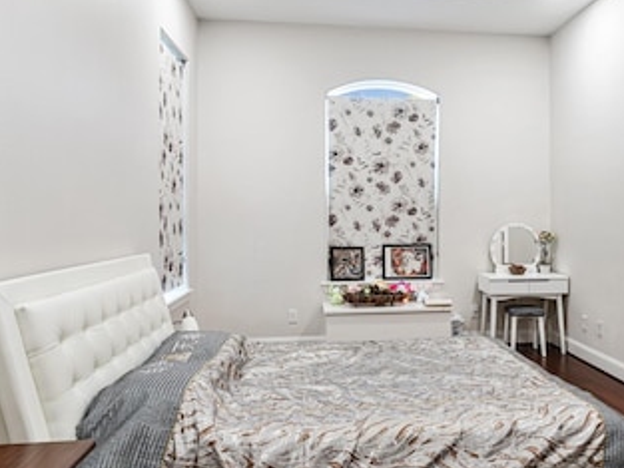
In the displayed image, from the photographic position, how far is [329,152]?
16.0 feet

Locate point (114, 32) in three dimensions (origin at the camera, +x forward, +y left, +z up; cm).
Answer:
(279, 94, 99)

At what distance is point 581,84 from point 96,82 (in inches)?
145

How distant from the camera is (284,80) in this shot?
4806 millimetres

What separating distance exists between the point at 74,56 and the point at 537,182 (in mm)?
4001

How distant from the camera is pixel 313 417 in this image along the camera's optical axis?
2.03 metres

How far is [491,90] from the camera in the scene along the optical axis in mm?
4853

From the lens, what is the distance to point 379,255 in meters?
4.94

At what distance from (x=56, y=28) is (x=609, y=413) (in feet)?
8.32

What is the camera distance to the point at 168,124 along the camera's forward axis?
12.8 ft

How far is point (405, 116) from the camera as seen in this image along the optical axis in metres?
4.88

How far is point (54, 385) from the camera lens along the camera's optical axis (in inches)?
71.6

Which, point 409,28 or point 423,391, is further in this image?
point 409,28

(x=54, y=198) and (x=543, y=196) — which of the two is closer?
(x=54, y=198)

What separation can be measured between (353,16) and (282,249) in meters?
2.07

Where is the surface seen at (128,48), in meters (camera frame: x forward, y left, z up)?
(2.98, 0.94, 0.98)

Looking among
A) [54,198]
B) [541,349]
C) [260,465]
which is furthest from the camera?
[541,349]

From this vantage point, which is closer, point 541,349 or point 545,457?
point 545,457

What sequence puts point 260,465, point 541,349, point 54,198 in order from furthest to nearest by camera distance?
point 541,349, point 54,198, point 260,465

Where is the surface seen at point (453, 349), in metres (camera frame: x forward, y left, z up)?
(2.88, -0.77, -0.61)

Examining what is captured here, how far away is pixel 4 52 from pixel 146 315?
1289 mm

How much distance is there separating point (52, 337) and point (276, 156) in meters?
3.18

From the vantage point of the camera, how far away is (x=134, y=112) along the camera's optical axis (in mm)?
3093
